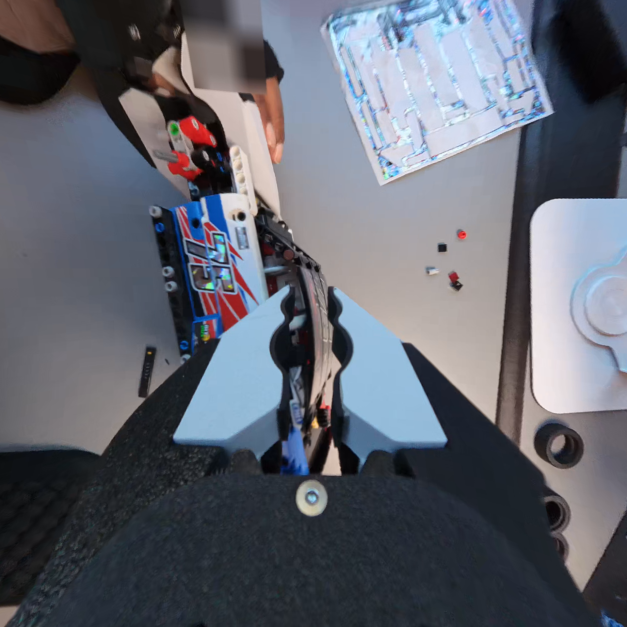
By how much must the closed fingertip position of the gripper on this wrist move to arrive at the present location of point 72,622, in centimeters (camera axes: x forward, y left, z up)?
(-11.6, 3.3, -5.7)

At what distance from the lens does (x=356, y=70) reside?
0.262m

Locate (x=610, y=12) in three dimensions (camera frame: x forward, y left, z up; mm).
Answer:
(248, -280, 283)

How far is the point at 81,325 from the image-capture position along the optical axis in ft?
0.818

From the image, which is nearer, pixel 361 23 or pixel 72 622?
pixel 72 622

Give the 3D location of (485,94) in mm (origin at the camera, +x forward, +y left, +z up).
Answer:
(271, -177, 225)

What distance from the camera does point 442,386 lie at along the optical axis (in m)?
0.078

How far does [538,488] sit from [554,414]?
7.8cm

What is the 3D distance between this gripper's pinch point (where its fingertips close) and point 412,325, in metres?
0.160

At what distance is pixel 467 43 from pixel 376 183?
6.73 inches

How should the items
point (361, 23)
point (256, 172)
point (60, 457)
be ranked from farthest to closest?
point (361, 23)
point (60, 457)
point (256, 172)

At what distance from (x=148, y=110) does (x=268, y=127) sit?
2.94 inches

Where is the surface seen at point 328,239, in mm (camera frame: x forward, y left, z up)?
(265, -15, 74)

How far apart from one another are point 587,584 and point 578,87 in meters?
0.536

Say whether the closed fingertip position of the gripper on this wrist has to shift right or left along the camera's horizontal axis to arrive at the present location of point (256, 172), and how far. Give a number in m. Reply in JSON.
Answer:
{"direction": "left", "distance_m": 0.037}

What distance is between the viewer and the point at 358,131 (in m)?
0.264

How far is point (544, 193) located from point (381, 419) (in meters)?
0.347

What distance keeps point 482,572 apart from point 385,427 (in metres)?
0.029

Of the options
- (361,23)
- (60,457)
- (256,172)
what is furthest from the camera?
(361,23)

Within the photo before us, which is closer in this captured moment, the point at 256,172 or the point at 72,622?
the point at 72,622

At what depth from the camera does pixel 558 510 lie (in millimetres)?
266

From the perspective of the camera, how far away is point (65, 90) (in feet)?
0.801

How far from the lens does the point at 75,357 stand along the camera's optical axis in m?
0.249

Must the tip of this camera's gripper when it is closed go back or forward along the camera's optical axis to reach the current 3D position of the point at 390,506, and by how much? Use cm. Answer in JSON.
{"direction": "back", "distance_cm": 10.4}

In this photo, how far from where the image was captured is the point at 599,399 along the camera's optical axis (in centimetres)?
28.4

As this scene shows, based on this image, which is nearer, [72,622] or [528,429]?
[72,622]

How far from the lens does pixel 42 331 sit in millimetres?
247
